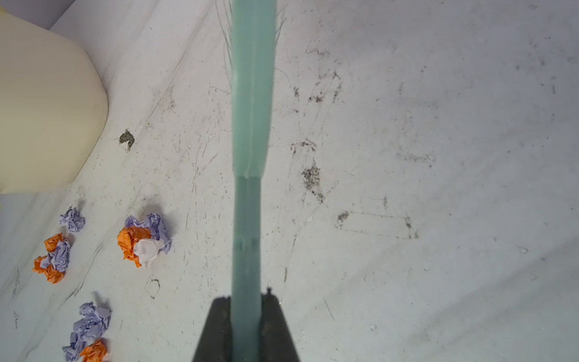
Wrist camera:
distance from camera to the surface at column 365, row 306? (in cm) 23.4 cm.
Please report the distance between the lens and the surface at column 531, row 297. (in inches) 7.7 in.
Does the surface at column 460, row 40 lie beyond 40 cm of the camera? No.
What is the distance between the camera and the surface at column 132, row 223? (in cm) 31.6 cm.
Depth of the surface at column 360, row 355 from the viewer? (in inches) 9.3 in.
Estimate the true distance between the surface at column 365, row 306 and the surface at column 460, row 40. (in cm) 17.6 cm.
